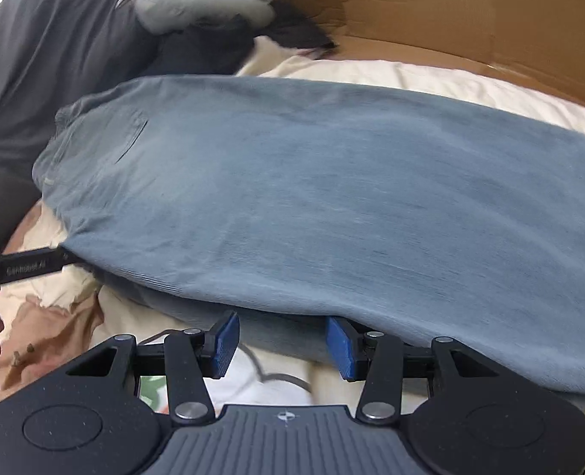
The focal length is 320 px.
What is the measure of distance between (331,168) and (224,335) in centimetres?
18.3

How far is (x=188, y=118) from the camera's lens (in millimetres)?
362

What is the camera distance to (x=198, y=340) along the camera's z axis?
0.094 metres

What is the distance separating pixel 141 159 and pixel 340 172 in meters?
0.252

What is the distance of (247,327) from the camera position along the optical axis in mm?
178

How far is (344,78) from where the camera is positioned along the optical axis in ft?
1.206

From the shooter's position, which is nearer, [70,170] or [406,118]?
[406,118]

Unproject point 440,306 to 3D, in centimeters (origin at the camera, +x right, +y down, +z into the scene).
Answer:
(8.4, 3.9, 16.4)

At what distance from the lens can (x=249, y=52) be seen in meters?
0.438

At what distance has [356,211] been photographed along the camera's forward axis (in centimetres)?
22.0

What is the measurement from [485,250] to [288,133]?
8.16 inches

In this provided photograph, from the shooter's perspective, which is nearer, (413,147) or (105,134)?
(413,147)

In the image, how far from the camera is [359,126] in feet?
0.909

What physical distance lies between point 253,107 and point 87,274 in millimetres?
260

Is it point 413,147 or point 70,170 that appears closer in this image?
point 413,147

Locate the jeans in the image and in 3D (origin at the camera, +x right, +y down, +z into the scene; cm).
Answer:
[334,189], at (3.2, -3.7, 23.9)

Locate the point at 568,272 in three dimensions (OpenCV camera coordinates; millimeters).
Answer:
(175, 21, 144)

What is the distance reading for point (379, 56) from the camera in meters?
0.465
